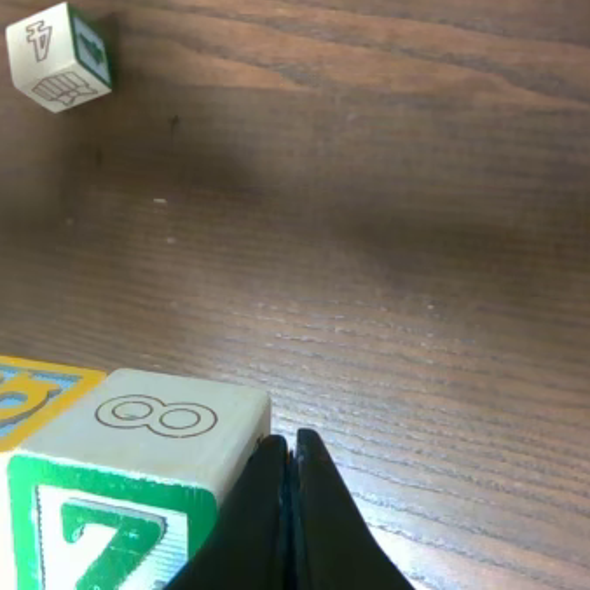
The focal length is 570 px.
To drag the cube seen at [56, 46] toward the middle of the image, which side of it do you hold, left or right? right
Cutting the print down the middle and keeping only the right piece, would you still have most of the cube seen at [56, 46]? no
